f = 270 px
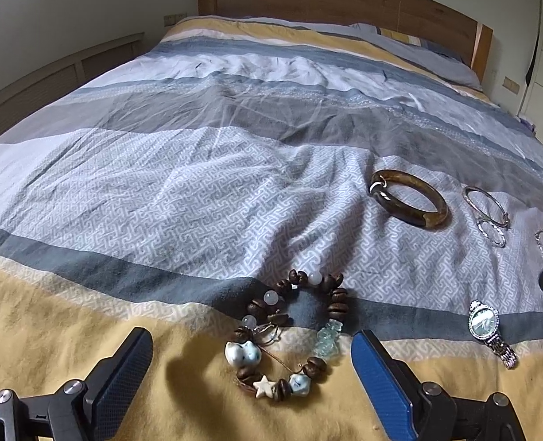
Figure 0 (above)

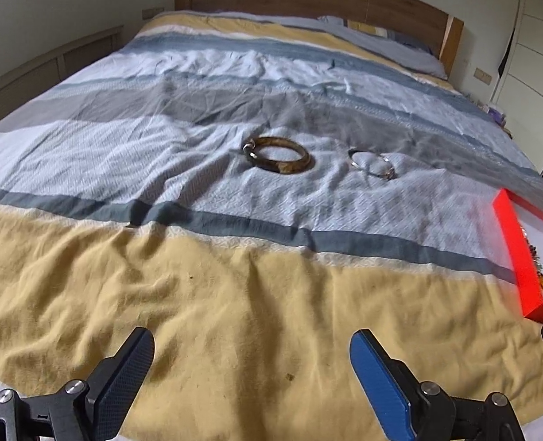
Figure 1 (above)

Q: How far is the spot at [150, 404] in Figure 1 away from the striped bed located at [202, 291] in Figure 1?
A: Roughly 8.6 cm.
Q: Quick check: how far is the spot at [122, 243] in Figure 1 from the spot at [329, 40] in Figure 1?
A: I'd say 134.3 cm.
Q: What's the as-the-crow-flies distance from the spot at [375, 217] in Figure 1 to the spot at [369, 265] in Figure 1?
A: I get 6.1 cm.
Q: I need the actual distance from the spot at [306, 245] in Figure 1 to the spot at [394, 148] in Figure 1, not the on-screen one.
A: They're about 26.9 cm apart.
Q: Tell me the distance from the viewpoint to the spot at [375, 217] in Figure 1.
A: Somewhere near 26.3 cm.
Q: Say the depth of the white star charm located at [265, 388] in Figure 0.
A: It's about 10.5 cm away.
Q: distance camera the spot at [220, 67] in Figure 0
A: Roughly 54.7 cm.
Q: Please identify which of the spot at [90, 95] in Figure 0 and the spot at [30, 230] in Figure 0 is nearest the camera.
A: The spot at [30, 230] in Figure 0 sits closer.
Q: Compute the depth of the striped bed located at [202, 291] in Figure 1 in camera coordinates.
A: The striped bed located at [202, 291] in Figure 1 sits about 18.1 cm away.
